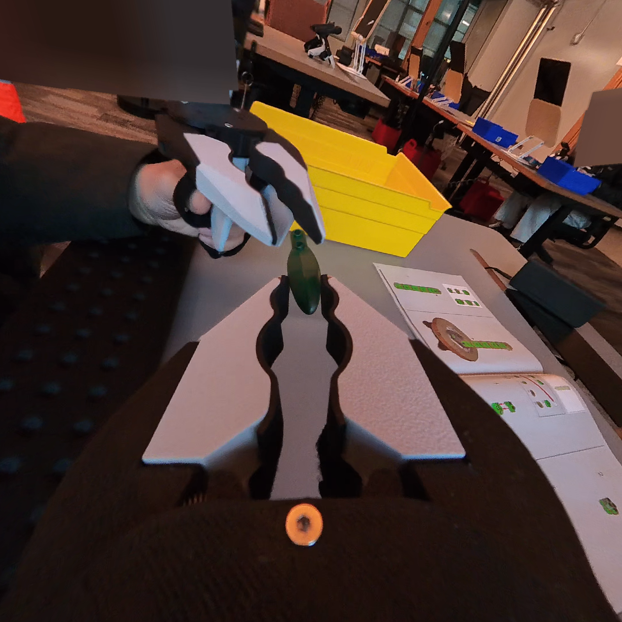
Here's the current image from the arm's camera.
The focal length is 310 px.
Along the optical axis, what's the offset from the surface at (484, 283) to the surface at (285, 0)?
Roughly 161.6 cm farther from the camera.

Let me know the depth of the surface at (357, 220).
That's 44.0 cm.

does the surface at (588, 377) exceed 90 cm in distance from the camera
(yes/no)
no

